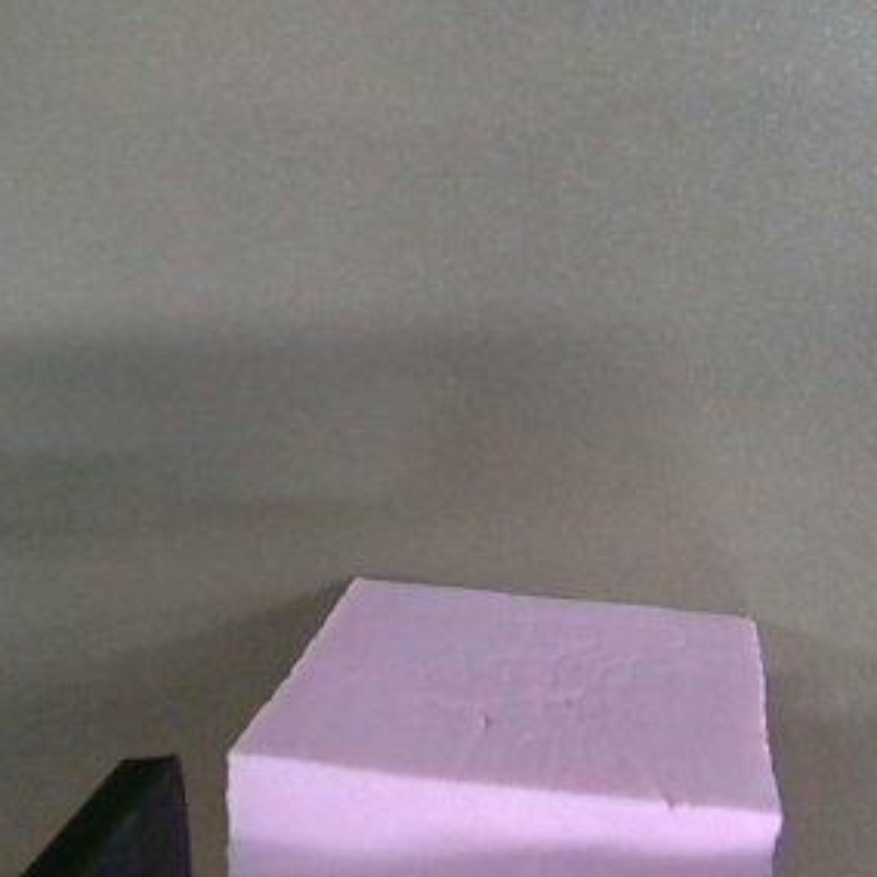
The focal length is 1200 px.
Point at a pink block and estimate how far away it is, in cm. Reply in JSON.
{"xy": [504, 813], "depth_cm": 12.5}
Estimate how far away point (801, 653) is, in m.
0.18
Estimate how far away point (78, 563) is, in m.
0.18
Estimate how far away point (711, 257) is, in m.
0.18
